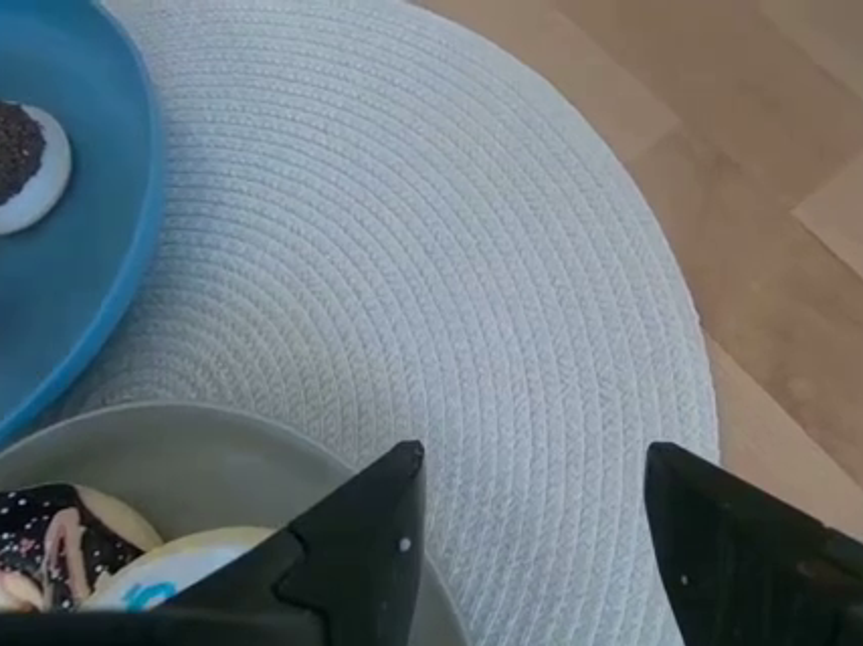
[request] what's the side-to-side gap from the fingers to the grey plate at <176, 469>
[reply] 0.108 m to the left.
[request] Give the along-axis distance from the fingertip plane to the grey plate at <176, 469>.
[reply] ~0.081 m.
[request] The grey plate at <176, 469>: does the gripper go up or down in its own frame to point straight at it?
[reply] Down.
